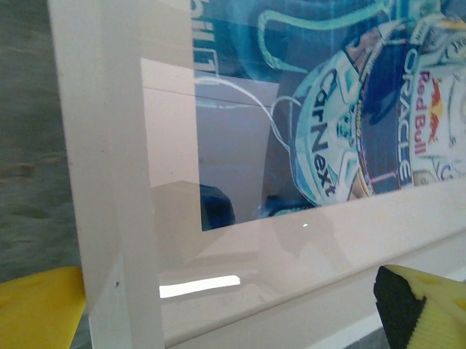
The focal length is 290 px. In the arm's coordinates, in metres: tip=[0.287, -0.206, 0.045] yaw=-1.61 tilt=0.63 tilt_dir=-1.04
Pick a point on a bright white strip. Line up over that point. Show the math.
Bright white strip: pixel (169, 291)
Where the gripper would land: (192, 248)
Gap right in the picture ≈ -0.011 m
Gap up in the picture ≈ -0.016 m
Picture right, in the arm's axes = (cos(yaw), sin(yaw)) = (cos(-1.61), sin(-1.61)) = (-0.039, -0.999)
Picture up, in the arm's axes = (-sin(yaw), cos(yaw)) = (0.999, -0.039)
Move = gap right × picture right + gap up × picture up = -0.011 × (-0.039, -0.999) + (-0.016) × (0.999, -0.039) = (-0.016, 0.012) m
Goal = tip + move = (0.287, -0.206) + (-0.016, 0.012) = (0.271, -0.194) m
Length of the move = √((-0.016)² + 0.012²) = 0.02000 m
Lined up before moving (within 0.02 m)? 0.02000 ≥ 0.02, so no
